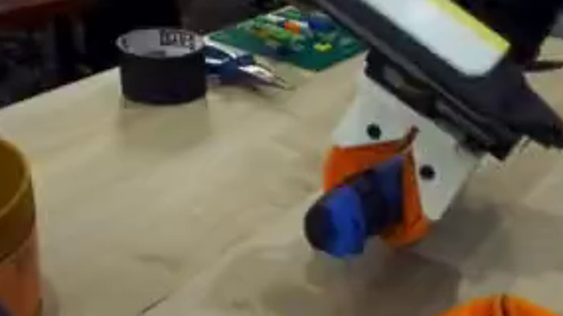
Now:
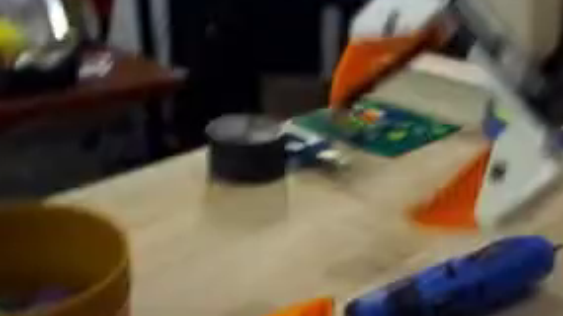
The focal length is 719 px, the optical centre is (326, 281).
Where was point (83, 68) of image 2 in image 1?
out of view
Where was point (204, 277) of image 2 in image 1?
[122, 206]
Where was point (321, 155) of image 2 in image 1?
[243, 69]
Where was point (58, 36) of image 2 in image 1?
out of view
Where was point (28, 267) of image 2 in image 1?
out of view
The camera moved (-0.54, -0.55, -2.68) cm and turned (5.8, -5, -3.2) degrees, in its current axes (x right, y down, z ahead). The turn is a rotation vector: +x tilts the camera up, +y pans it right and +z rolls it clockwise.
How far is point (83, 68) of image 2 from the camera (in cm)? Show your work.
Match in image 1: out of view, so can't triangulate
Depth ≈ 151.7 cm
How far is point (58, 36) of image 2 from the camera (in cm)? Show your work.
Match in image 1: out of view, so can't triangulate
Depth ≈ 160.4 cm
